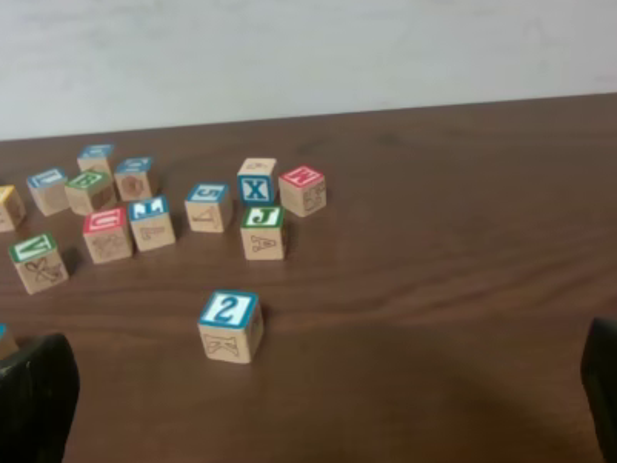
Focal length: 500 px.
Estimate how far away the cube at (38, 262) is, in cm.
37.0
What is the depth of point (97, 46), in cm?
57.0
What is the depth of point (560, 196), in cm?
43.2
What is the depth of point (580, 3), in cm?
57.0
